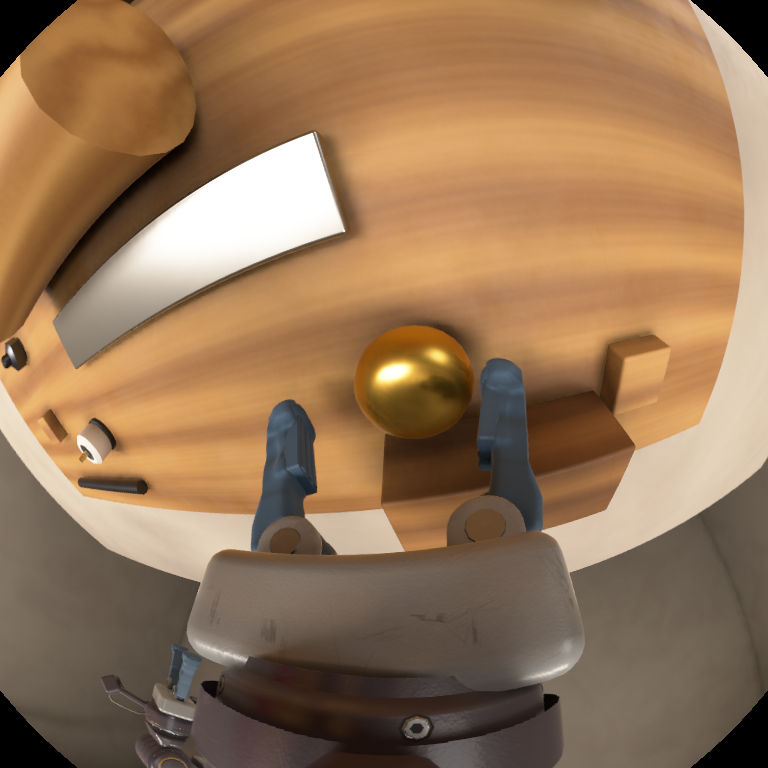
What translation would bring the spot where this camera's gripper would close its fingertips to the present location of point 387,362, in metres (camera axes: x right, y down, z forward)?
(-0.002, -0.015, -0.013)

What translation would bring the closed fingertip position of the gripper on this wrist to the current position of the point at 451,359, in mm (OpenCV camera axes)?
(22, -16, -14)

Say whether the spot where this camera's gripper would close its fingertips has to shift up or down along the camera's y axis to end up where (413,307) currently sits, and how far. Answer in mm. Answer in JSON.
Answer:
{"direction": "up", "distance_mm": 41}

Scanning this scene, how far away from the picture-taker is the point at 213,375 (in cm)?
15.2

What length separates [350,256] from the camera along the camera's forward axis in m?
0.116

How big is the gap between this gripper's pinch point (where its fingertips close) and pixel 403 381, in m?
0.016

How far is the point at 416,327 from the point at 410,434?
0.148 feet

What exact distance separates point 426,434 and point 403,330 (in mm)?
45

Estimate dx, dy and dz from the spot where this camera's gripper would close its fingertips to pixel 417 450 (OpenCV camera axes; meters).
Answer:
(0.014, 0.028, 0.027)

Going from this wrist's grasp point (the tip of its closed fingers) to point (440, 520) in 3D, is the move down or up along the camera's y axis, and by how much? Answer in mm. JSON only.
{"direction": "down", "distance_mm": 60}

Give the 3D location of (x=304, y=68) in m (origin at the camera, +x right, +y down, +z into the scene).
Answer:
(-0.032, -0.128, 0.068)

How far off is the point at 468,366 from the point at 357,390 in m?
0.046

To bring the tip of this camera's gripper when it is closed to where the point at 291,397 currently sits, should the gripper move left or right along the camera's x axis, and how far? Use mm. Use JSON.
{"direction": "left", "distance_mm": 54}

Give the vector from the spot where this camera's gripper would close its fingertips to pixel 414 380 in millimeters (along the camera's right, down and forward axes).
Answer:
(8, -8, -14)

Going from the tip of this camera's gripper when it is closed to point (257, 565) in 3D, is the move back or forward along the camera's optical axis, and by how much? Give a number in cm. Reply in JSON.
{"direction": "back", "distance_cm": 7.6}

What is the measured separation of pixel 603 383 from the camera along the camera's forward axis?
5.56 inches

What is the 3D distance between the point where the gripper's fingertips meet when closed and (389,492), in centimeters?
4.5

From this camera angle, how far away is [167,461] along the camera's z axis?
0.204 meters

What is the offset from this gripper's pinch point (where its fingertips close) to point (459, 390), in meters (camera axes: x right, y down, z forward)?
(0.026, -0.004, -0.010)

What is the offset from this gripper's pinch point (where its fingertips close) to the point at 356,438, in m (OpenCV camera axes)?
(-0.020, 0.025, 0.050)
